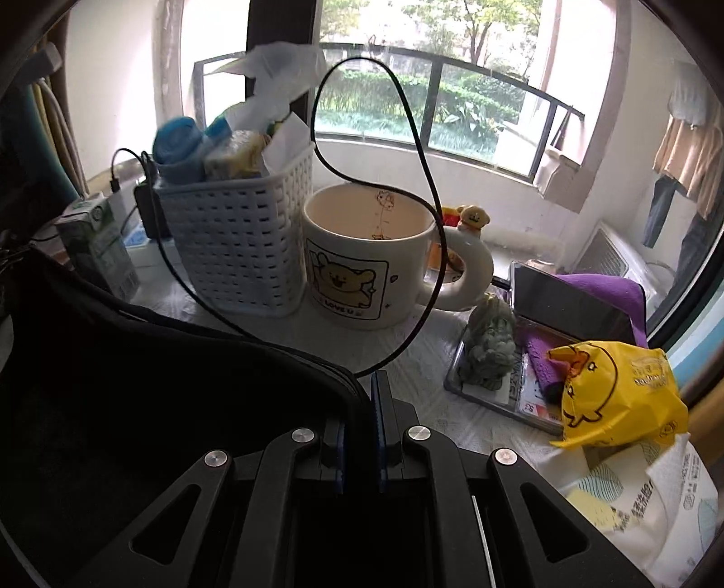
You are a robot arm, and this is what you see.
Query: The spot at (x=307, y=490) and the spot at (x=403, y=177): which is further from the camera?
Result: the spot at (x=403, y=177)
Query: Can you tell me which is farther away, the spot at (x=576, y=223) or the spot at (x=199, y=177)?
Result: the spot at (x=576, y=223)
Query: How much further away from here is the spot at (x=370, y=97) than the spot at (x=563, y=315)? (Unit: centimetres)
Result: 114.6 centimeters
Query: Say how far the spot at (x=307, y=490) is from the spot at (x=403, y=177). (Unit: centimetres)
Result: 176.9 centimeters
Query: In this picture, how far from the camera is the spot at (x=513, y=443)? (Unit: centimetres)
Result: 15.0 centimeters
